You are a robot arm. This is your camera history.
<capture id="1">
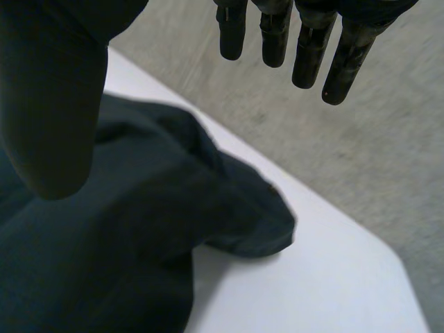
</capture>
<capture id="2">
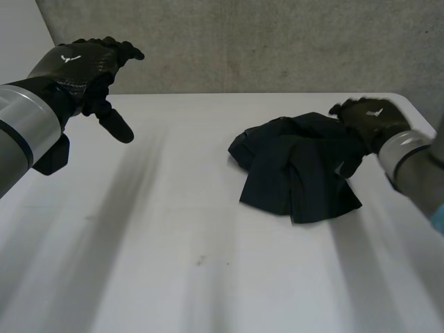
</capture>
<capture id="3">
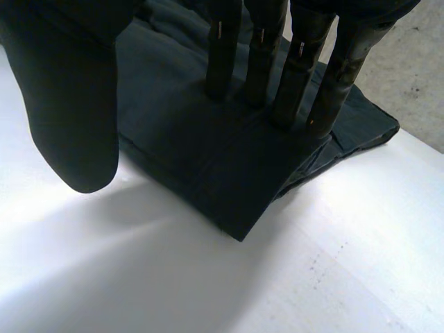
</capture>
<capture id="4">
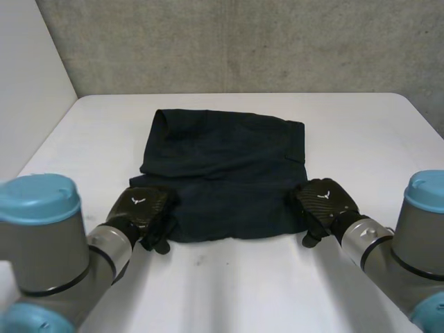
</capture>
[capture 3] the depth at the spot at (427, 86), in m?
0.543 meters
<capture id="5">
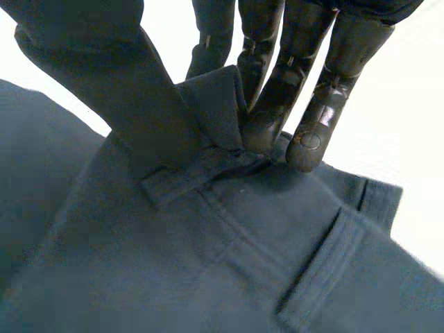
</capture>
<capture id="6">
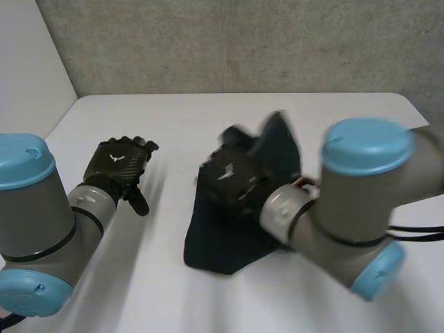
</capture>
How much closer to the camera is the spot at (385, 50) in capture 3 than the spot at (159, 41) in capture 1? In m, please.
0.119 meters
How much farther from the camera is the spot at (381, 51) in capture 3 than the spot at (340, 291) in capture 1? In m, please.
0.170 meters
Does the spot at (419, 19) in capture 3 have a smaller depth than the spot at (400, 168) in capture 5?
yes
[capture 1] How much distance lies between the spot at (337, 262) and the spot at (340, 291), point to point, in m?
0.072 meters
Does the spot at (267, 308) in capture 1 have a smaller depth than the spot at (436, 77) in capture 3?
yes
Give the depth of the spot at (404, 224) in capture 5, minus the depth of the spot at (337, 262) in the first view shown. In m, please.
0.096 meters
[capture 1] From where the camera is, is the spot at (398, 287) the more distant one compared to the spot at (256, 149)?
no
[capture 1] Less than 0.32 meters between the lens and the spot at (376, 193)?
no
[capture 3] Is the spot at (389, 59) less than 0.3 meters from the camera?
no
